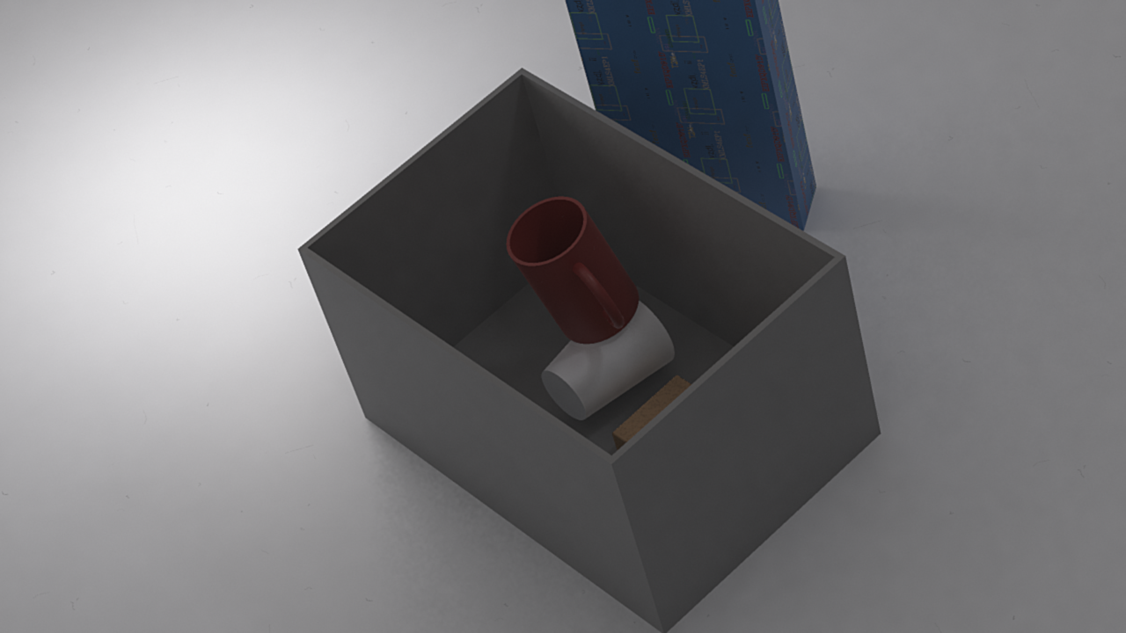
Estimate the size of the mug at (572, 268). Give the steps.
Real size ≈ 12.8 cm
Endpoints: (530, 208), (617, 332)
Apparent size = √((617 - 530)² + (332 - 208)²) = 151 px
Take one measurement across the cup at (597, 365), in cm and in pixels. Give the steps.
Real size ≈ 11.3 cm
Endpoints: (551, 397), (661, 323)
Apparent size = √((661 - 551)² + (397 - 323)²) = 133 px
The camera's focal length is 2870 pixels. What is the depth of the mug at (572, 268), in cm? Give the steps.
Depth = focal length · real size / apparent size = 2870 · 12.8 / 151 = 243.3 cm
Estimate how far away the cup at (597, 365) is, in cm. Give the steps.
Depth = focal length · real size / apparent size = 2870 · 11.3 / 133 = 243.8 cm
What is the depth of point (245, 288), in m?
2.674
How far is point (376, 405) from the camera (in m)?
2.488
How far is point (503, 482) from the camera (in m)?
2.364
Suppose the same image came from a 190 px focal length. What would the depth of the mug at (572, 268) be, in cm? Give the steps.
Depth = focal length · real size / apparent size = 190 · 12.8 / 151 = 16.1 cm
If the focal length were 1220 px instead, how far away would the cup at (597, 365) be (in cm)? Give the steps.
Depth = focal length · real size / apparent size = 1220 · 11.3 / 133 = 103.7 cm
